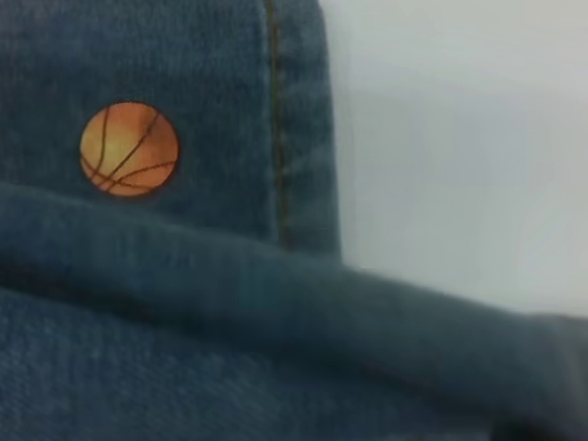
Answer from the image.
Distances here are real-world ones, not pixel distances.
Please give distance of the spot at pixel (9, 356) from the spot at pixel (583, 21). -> 8.3 inches
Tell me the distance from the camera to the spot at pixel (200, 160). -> 9.1 inches
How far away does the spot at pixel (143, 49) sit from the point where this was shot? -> 9.6 inches
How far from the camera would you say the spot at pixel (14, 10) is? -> 9.8 inches
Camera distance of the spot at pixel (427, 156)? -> 10.1 inches
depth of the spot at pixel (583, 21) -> 10.8 inches
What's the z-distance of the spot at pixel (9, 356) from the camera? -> 7.7 inches
